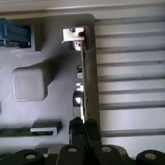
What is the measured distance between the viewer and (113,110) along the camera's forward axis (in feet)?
1.216

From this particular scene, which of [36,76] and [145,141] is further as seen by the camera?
[145,141]

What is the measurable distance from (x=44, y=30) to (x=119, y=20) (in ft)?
0.346

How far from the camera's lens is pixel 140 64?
36.2cm

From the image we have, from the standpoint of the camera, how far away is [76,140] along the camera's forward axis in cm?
13.3

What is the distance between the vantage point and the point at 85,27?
31.7 cm

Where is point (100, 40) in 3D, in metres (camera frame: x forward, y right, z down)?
(0.359, 0.026, -0.059)

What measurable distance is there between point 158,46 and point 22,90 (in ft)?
0.716

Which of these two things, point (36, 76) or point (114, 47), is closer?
point (36, 76)

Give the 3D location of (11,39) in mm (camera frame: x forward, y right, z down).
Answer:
(240, -69, -42)

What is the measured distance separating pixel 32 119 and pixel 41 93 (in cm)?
15.3

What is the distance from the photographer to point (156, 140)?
37.5 cm

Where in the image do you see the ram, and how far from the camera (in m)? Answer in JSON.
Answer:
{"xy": [82, 84], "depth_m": 0.281}

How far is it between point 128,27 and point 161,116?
0.134m

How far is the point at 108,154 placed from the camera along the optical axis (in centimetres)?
11.2

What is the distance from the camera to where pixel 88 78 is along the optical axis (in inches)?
14.00

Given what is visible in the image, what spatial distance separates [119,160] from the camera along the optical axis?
10.7 cm
